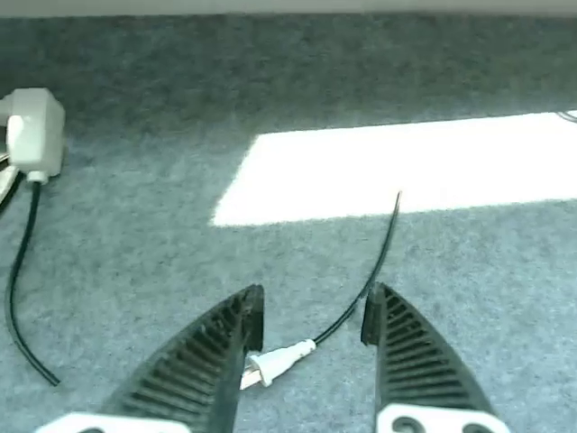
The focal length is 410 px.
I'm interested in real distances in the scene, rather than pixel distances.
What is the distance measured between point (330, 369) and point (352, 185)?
0.124 meters

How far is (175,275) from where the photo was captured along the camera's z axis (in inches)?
10.21

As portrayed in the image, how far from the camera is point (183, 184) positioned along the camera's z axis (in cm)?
27.4

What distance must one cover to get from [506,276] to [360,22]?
0.221 metres

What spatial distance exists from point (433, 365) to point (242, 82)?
0.255 m

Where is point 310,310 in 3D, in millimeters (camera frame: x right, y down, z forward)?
(8, 60, 264)

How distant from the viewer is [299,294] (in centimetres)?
26.5

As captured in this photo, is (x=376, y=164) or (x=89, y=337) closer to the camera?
(x=89, y=337)

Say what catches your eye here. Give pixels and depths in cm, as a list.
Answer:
- plug [275,362]: 23.6 cm

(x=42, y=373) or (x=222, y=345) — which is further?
(x=42, y=373)

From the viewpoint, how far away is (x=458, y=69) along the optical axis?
1.061 ft

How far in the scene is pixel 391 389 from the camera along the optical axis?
85mm

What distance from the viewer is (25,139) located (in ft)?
0.795

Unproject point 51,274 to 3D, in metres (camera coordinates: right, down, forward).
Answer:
(-0.152, 0.035, 0.251)

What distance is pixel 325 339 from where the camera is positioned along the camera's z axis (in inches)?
10.25

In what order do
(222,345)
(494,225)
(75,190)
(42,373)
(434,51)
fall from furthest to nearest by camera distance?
(434,51) > (494,225) > (75,190) > (42,373) > (222,345)

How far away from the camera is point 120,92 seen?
0.285 m

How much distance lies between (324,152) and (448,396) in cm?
22.6
